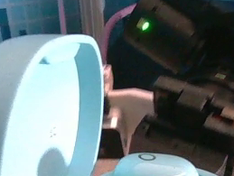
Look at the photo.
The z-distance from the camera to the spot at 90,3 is 0.822 m.
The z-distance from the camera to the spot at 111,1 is 0.819 m.
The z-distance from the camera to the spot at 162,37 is 0.282 m.
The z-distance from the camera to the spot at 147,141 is 0.217 m.
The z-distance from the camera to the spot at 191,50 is 0.278 m.
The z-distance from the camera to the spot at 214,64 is 0.273 m.
